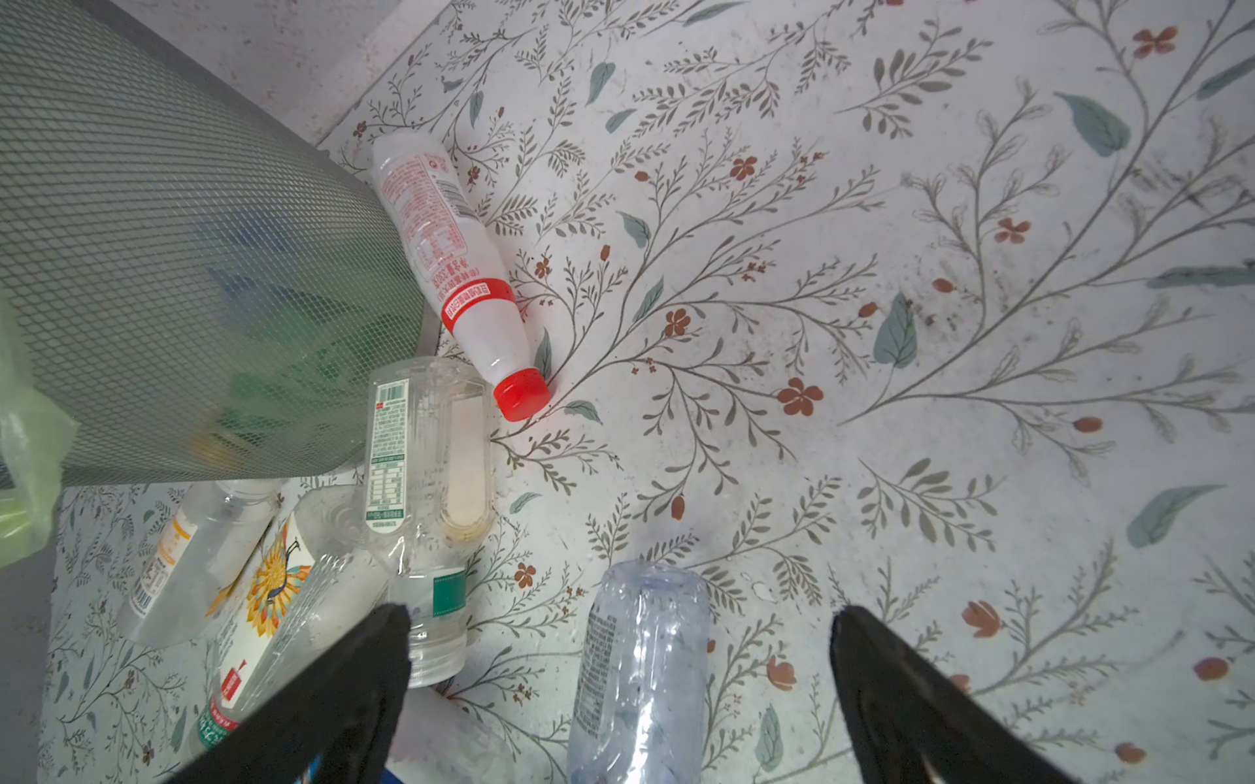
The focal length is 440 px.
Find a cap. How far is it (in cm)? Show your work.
Location: (520, 393)
Endpoints: (499, 407), (544, 382)
Size in pixels = √((544 - 499)² + (407 - 382)²) = 51 px
Actual size ≈ 2.9 cm
Depth = focal length × actual size / size in pixels = 440 × 2.9 / 51 = 25.0 cm
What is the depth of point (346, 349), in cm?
27.0
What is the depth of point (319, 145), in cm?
46.5
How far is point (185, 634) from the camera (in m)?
0.351
